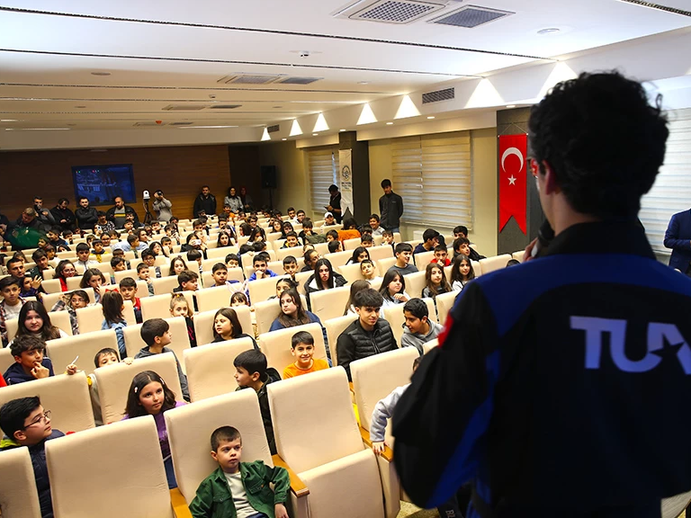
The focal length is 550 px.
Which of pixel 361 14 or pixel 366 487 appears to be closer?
pixel 366 487

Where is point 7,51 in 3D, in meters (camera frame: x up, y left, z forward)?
(1.92, 3.13, 5.21)

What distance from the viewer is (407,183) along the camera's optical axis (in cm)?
1268

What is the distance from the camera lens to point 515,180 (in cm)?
876

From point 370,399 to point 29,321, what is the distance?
3354 mm

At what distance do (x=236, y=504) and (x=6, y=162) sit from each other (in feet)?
56.9

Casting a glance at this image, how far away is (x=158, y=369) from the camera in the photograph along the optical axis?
4.09 metres

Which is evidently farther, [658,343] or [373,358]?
[373,358]

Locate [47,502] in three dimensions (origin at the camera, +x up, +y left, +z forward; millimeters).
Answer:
(-1301, 1593, 3001)

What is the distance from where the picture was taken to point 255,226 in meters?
11.2

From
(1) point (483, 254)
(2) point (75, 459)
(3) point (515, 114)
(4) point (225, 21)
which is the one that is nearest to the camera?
(2) point (75, 459)

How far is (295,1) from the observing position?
392 cm

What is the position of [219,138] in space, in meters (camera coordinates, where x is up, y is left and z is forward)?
(3.71, 3.84, 17.07)

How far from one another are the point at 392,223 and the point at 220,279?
574 cm

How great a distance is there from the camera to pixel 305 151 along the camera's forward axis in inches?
678

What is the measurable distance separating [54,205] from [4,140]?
311 cm

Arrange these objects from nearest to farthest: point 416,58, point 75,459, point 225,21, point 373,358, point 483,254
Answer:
point 75,459, point 373,358, point 225,21, point 416,58, point 483,254

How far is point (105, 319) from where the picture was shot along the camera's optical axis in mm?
5616

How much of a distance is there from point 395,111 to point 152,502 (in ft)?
28.3

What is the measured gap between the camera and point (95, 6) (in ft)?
12.8

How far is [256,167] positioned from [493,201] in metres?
12.5

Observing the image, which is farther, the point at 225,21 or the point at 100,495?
the point at 225,21

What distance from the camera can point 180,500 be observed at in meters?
2.99
